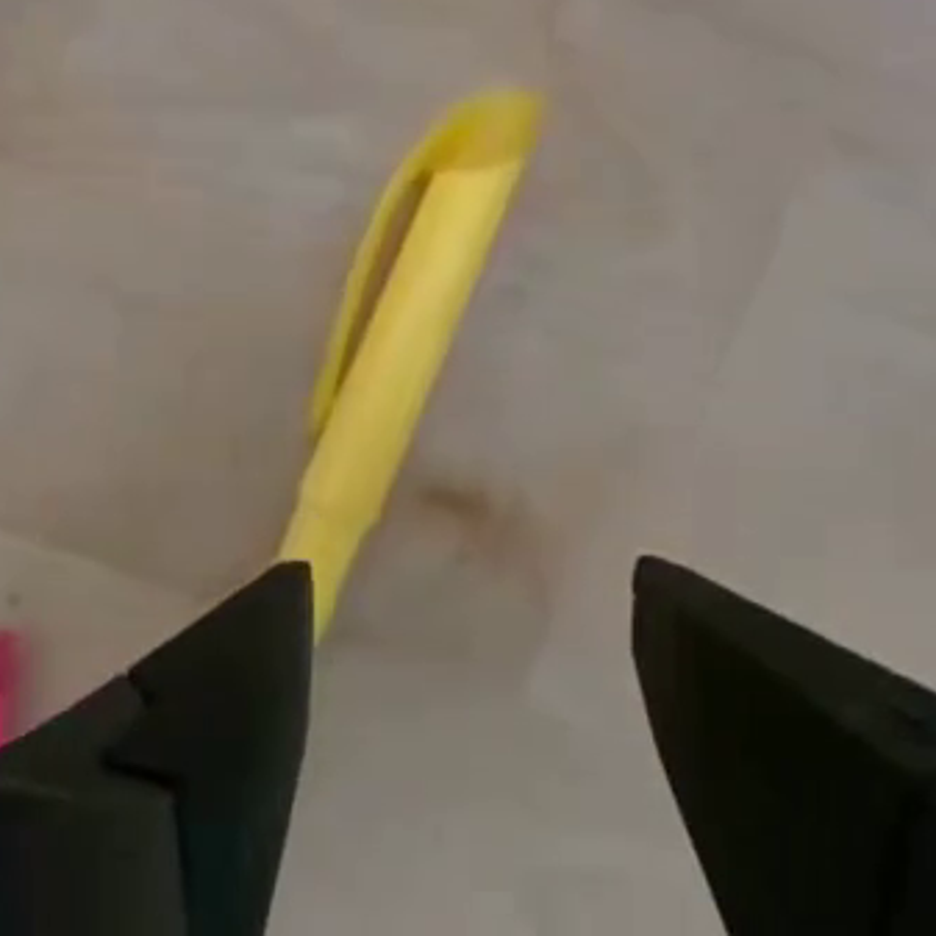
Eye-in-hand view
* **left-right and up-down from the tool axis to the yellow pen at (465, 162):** Right by 0.1 cm / up by 4.8 cm.
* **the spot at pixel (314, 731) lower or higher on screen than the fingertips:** Lower.
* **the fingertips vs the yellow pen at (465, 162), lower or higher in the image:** Lower.
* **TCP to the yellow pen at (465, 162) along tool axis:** 3.6 cm.
